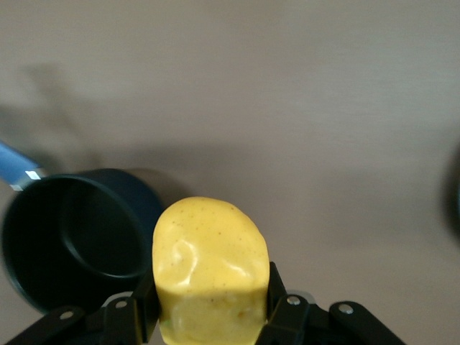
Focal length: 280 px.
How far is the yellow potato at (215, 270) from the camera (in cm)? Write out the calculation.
Actual size ≈ 5.5 cm
Edges: (152, 270), (269, 270)
Size in the image = 269 − 152 = 117 px
Distance = focal length × actual size / size in the image = 280 × 5.5 / 117 = 13.2 cm
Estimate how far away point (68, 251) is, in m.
0.359
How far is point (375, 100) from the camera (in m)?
0.302
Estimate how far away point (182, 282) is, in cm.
12.3
